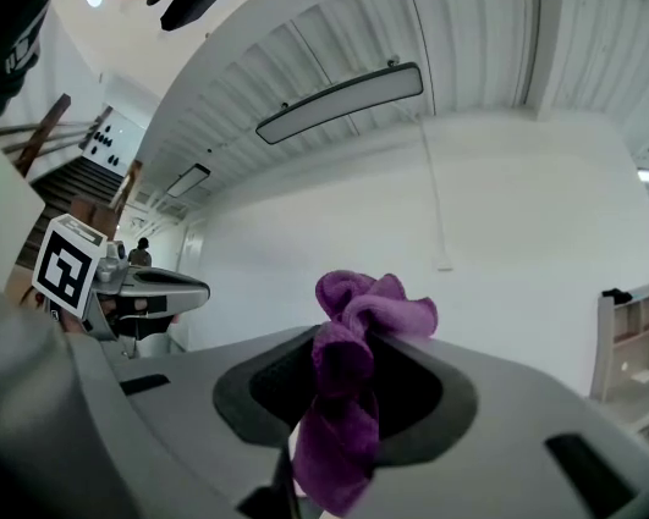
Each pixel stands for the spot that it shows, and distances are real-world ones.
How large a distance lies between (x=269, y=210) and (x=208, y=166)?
1547 mm

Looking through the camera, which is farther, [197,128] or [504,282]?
[197,128]

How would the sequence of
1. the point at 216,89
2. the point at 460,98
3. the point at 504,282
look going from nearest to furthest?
the point at 504,282 < the point at 460,98 < the point at 216,89

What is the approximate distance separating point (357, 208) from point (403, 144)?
2.318ft

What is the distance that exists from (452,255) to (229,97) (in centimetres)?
233.0

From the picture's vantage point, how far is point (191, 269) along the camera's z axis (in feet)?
10.102

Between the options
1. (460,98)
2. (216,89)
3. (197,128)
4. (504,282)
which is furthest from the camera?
(197,128)

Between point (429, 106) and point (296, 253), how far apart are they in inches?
70.48

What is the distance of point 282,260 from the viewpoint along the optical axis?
173.6cm

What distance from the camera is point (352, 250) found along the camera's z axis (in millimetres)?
1339

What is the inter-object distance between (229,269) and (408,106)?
2.663 metres

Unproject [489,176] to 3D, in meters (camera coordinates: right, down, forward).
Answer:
(1.097, -0.535, 0.880)

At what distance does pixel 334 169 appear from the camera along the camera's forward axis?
1.670 m

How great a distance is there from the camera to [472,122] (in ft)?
3.234

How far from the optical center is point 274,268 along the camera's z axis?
178.2 centimetres

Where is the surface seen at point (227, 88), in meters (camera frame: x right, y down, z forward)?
(-0.943, -1.552, 1.203)

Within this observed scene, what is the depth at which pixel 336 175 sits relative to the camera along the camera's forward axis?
1.629 m

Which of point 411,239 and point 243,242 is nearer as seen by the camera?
point 411,239

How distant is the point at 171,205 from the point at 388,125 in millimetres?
5240

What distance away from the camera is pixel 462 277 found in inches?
35.13

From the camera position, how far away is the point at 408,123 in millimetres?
1321

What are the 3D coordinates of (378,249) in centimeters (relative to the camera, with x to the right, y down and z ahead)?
(36.8, -6.4, 122.8)

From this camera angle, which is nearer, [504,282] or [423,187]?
[504,282]
